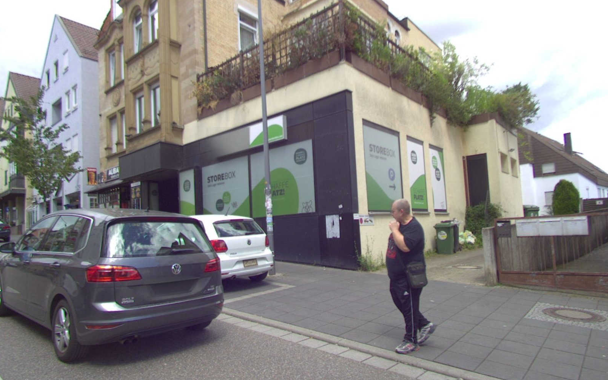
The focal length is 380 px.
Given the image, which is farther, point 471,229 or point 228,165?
point 471,229

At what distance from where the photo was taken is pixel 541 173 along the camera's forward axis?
36.2 metres

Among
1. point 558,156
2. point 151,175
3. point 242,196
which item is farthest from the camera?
point 558,156

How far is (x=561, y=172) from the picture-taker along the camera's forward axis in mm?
34982

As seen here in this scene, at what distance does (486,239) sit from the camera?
1521 cm

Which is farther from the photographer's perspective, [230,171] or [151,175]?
[151,175]

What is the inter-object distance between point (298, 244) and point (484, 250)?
7019mm

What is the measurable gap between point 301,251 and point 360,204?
2.21 meters

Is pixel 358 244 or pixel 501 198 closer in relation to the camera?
pixel 358 244

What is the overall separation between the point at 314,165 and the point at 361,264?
2961 millimetres

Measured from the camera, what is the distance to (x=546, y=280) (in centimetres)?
729

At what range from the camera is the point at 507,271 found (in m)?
7.68

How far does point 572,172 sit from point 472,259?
98.7ft

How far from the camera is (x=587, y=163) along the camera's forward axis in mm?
41420

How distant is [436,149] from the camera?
14954 millimetres

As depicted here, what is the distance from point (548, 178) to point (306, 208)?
33.9 metres

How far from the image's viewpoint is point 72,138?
23170mm

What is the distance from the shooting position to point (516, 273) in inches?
300

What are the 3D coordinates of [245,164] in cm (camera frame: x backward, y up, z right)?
(-1255, 81, -196)

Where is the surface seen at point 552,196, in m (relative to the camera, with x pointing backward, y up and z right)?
(-35.57, -0.57, 22.98)

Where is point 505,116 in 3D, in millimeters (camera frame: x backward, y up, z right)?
(-18277, 3361, 9528)

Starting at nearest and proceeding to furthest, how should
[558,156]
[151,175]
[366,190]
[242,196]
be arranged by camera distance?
[366,190], [242,196], [151,175], [558,156]

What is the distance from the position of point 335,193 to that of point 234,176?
420 centimetres
